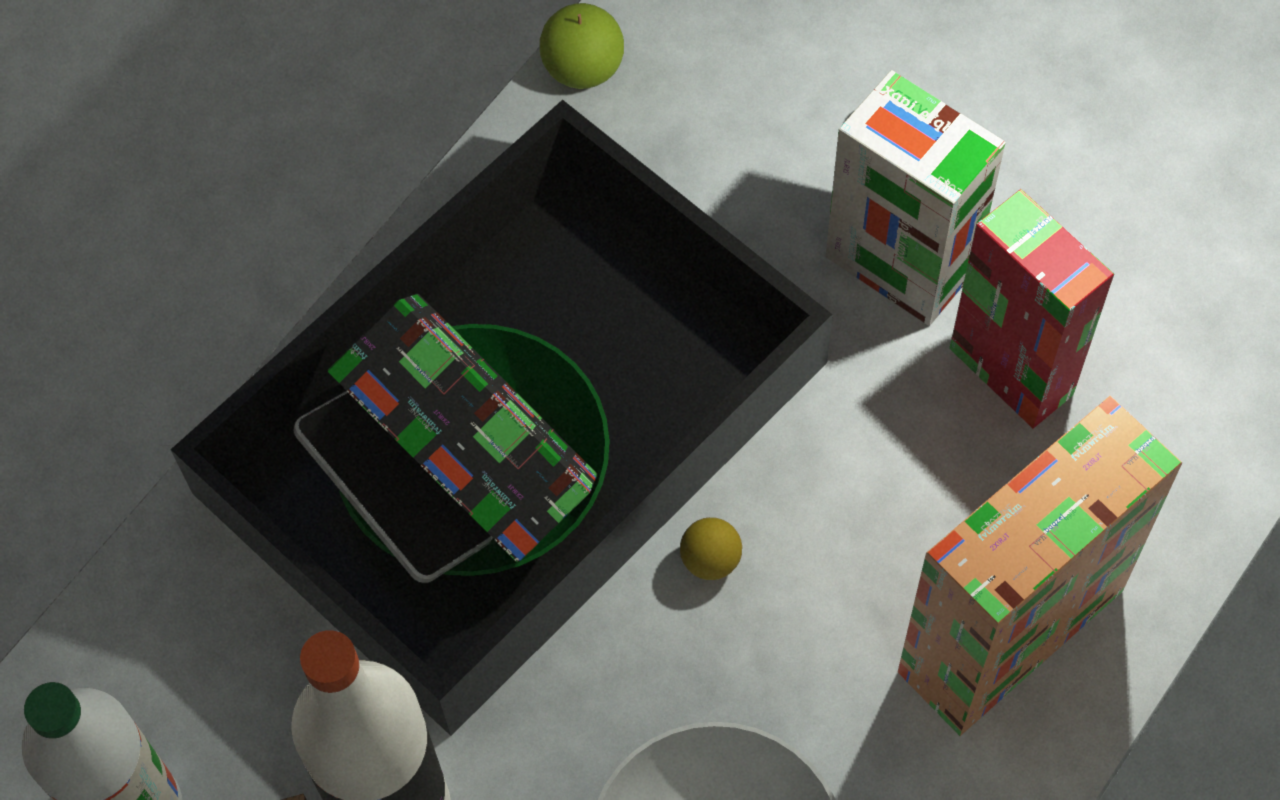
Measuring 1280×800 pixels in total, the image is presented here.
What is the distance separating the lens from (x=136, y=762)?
1.399 meters

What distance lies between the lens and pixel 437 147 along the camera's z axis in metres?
2.799

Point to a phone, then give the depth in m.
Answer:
(390,489), 1.542 m

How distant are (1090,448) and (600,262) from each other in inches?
17.66

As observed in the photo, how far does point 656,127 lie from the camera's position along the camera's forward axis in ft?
5.718

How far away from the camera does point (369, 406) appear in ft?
4.828

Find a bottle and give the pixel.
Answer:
(90, 748)

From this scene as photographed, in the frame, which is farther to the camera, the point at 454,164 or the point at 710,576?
the point at 454,164

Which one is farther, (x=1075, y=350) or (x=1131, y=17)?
(x=1131, y=17)

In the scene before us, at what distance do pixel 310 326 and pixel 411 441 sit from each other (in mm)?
163

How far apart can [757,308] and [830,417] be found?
9.4cm

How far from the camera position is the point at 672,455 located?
154.2 centimetres

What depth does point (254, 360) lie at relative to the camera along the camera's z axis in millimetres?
2678

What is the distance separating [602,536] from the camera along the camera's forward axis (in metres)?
1.517

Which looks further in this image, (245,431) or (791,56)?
(791,56)

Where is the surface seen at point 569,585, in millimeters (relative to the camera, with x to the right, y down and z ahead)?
(-47, 123, 1524)

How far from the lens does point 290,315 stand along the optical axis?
8.867ft

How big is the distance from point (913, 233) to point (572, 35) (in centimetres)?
31.6

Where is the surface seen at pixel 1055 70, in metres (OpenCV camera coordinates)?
(0.317, -0.252, 1.757)
